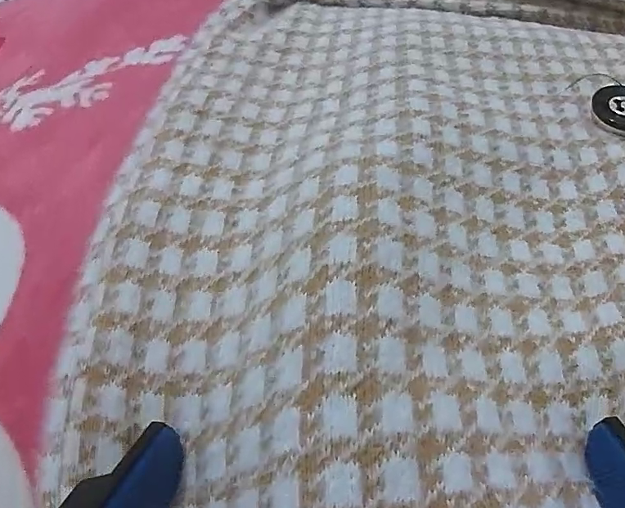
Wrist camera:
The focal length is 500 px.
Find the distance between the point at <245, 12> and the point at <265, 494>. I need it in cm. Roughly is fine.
21 cm
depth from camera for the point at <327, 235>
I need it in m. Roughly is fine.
0.12 m
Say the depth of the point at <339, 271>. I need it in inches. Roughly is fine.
5 in
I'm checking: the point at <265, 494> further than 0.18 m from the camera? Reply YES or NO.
NO
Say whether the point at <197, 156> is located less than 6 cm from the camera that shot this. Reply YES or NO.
NO
